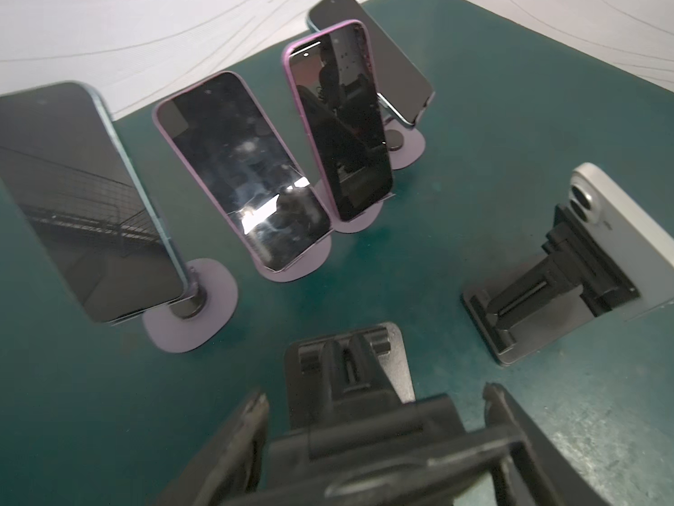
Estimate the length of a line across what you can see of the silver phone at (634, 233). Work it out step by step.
Physical size ≈ 6.7 cm
Opposite edges: (606, 174), (667, 304)
Size in pixels = sqrt((667 - 606)^2 + (304 - 174)^2) = 144 px
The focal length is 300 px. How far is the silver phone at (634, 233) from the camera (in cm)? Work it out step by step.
Depth = focal length * physical size / size in pixels = 300 * 6.7 / 144 = 14.0 cm
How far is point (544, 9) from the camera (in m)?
0.562
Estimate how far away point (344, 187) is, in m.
0.276
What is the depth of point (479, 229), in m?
0.336
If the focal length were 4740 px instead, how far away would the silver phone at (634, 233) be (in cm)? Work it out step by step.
Depth = focal length * physical size / size in pixels = 4740 * 6.7 / 144 = 220.5 cm
